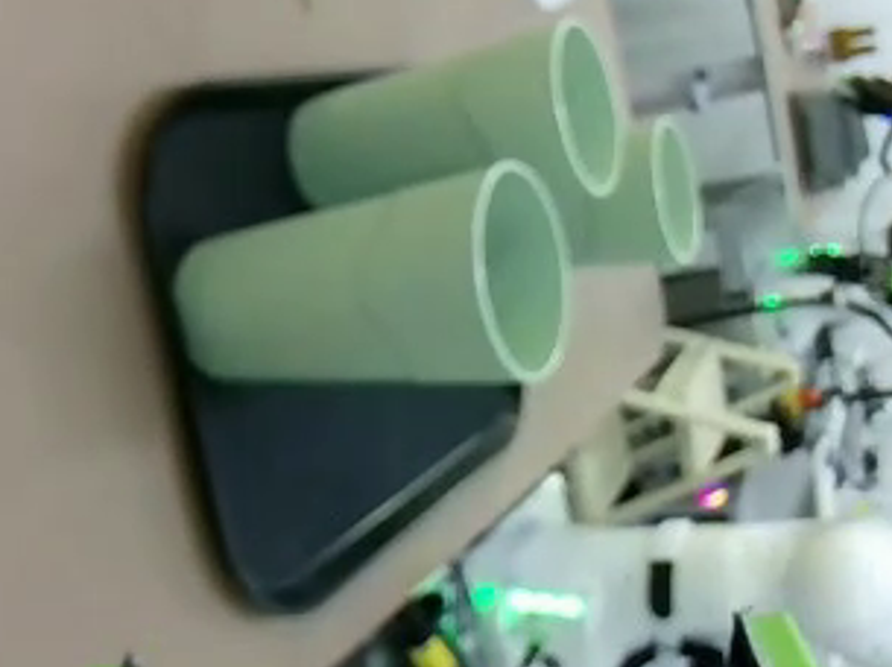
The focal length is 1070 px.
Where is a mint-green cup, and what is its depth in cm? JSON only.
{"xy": [434, 282], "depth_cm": 39.0}
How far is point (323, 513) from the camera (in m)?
0.557
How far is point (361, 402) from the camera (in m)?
0.596
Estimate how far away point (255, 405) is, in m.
0.518
